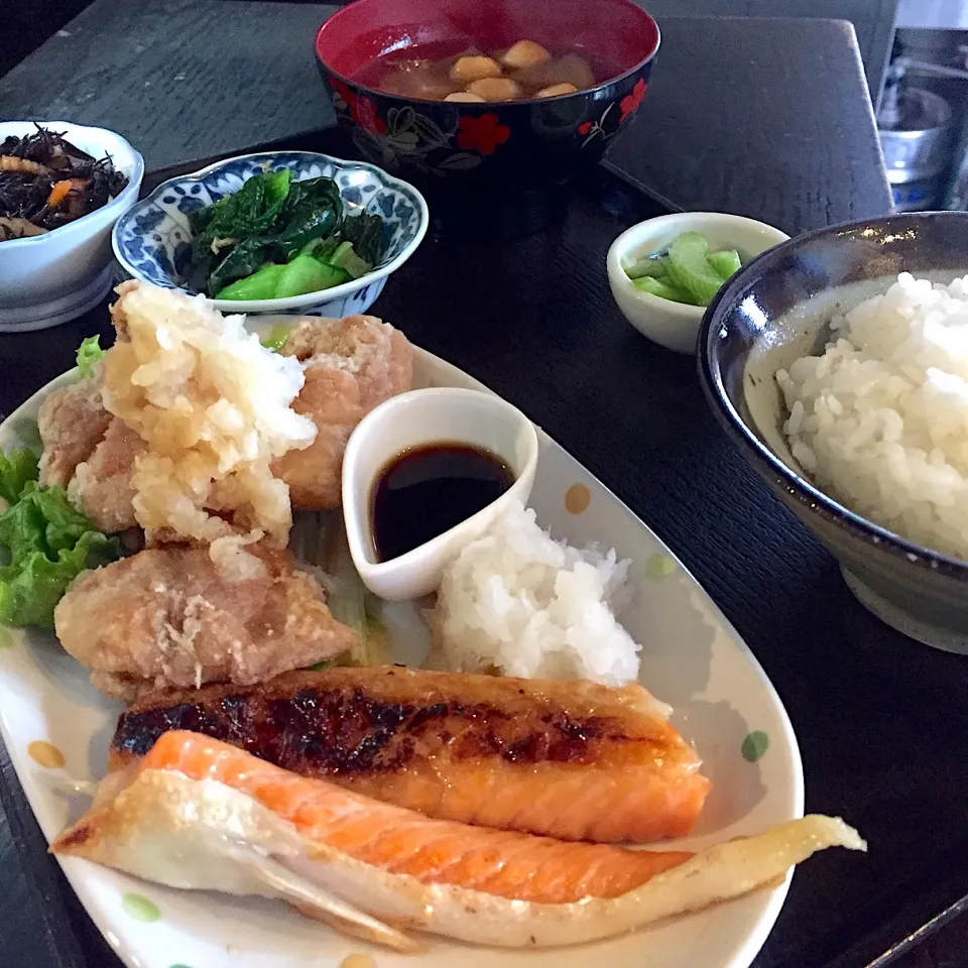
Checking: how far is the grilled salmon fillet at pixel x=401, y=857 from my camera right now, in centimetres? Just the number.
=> 32
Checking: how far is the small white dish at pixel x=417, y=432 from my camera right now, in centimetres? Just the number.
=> 41
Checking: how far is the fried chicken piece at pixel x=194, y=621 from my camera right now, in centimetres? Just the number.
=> 35
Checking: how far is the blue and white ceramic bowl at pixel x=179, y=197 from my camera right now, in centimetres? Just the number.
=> 49
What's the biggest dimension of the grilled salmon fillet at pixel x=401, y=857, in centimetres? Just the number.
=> 19
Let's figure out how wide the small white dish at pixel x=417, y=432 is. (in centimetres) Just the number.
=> 7
